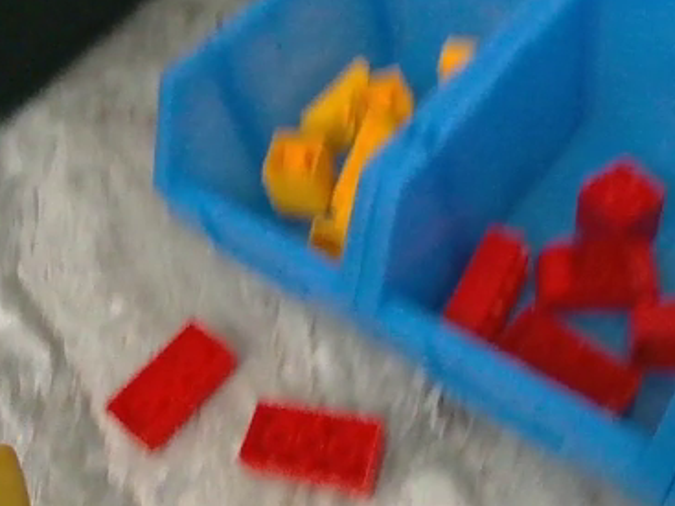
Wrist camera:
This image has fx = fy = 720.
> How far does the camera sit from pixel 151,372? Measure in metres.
0.385 metres from the camera.
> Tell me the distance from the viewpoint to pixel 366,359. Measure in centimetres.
Close to 38.8 centimetres.
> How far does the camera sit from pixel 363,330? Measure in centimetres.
39.9 centimetres.
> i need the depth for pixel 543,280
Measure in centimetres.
36.8 centimetres from the camera.
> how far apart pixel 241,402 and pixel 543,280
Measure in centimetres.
17.1 centimetres or so.
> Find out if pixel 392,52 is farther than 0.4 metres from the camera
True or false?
True.
